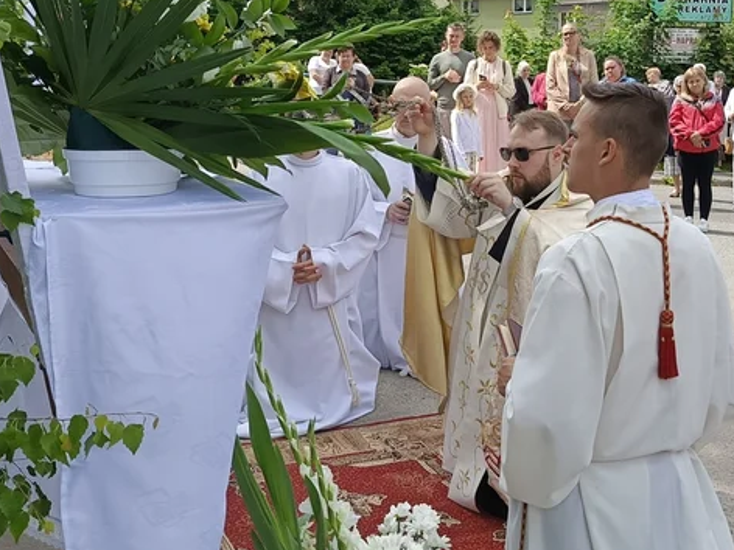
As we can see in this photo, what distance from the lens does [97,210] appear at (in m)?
2.14

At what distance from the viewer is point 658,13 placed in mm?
20651

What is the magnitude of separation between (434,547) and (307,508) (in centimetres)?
33

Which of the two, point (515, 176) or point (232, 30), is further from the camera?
point (515, 176)

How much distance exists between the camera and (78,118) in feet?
7.68

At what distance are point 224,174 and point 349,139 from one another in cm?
34

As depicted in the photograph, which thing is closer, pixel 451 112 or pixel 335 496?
pixel 335 496

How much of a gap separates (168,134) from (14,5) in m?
0.36

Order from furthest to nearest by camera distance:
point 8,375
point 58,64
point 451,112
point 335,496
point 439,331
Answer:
point 451,112
point 439,331
point 335,496
point 58,64
point 8,375

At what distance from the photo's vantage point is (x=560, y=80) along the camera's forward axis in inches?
506

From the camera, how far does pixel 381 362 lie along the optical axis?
7.25m

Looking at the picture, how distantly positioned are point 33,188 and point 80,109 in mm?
201

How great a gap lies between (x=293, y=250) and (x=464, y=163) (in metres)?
1.40

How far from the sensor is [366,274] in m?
7.18

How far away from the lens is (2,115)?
207 centimetres

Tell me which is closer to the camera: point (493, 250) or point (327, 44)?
point (327, 44)

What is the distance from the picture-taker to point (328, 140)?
217 cm

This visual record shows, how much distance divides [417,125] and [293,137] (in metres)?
3.42

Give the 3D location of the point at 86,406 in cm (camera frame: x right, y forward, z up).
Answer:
(-49, 214, -23)

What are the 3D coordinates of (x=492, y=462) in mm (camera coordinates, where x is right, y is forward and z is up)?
(474, 4502, -701)

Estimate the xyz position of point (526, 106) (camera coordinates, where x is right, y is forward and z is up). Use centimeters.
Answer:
(178, 1302, 188)

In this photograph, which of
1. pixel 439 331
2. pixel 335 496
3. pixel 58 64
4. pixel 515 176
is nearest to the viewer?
pixel 58 64

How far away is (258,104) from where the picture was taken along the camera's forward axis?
7.43ft
